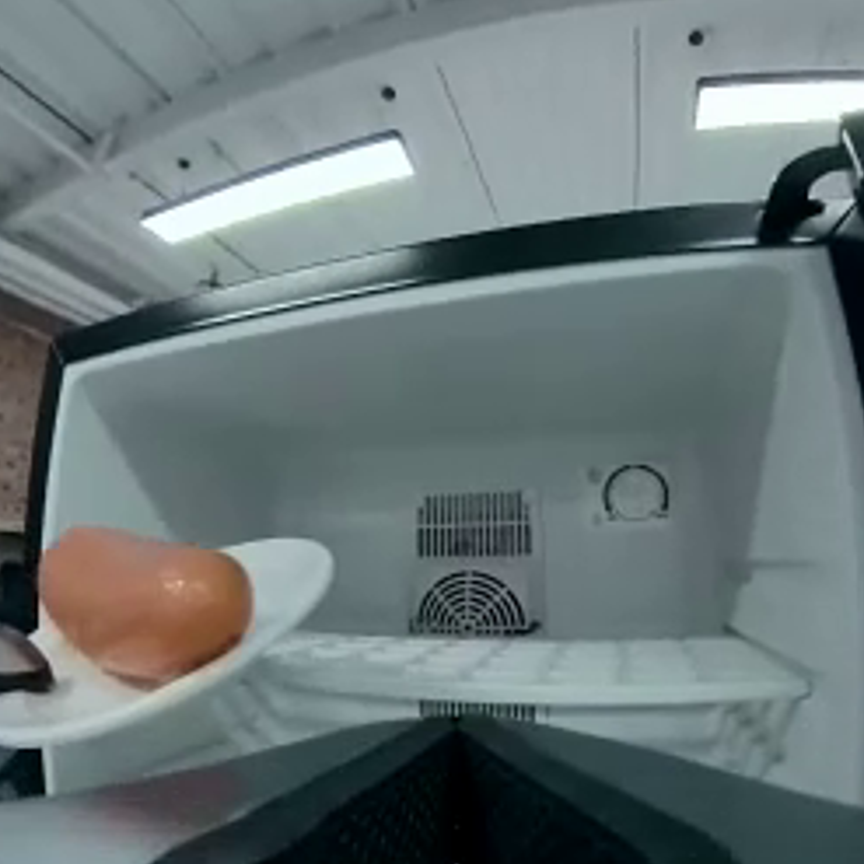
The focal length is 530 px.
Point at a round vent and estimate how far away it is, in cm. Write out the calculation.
Pixel: (463, 606)
Edges: (421, 603), (519, 603)
Size in the image = 519 - 421 = 98 px
Physical size ≈ 7.2 cm
Distance from the camera = focal length * physical size / size in the image = 530 * 7.2 / 98 = 38.9 cm
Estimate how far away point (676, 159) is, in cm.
220.2
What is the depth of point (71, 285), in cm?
236.8
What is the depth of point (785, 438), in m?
0.199
